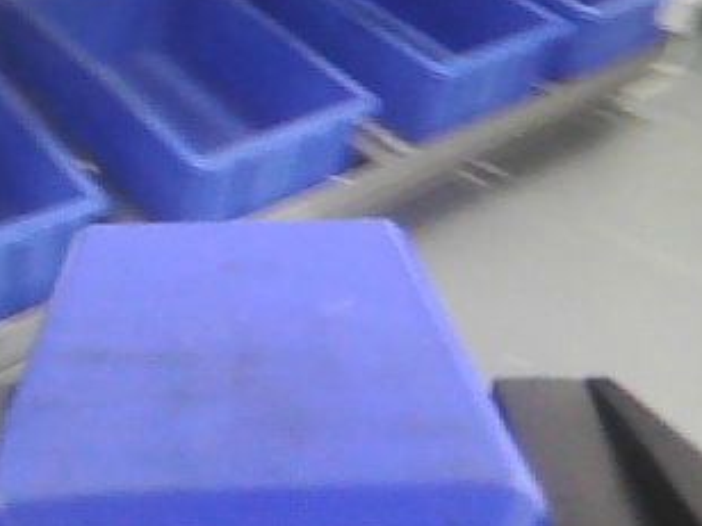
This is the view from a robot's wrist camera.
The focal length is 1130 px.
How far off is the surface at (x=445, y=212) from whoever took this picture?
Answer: about 225.6 cm
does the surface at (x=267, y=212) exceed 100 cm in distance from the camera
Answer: yep
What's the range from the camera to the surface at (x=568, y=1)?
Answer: about 212.8 cm
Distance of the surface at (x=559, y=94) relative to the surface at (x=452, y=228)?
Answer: about 32.8 cm
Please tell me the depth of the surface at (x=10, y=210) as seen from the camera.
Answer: about 152.1 cm
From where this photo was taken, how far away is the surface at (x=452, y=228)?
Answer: about 222.3 cm
